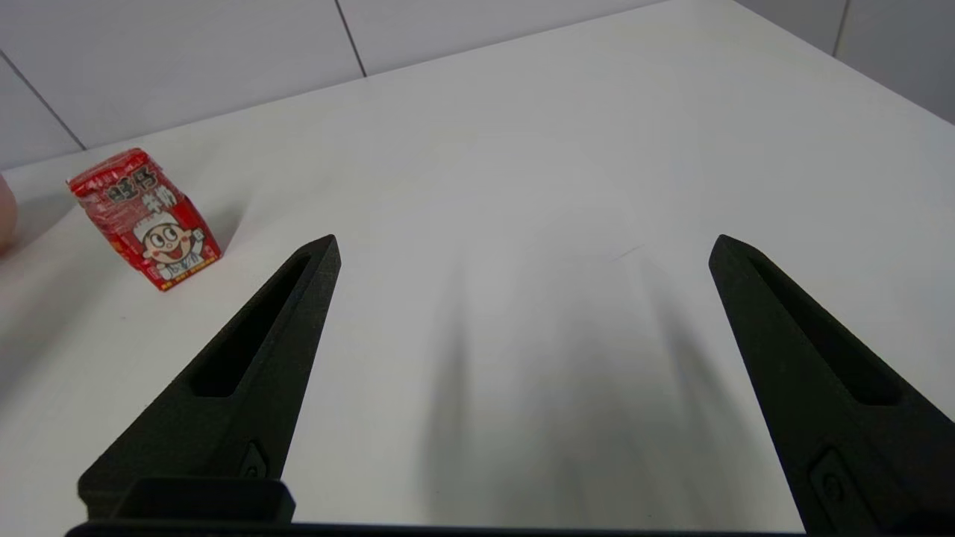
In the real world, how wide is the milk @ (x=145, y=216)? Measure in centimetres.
5.1 cm.
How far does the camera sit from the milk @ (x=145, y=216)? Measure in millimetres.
291 mm.
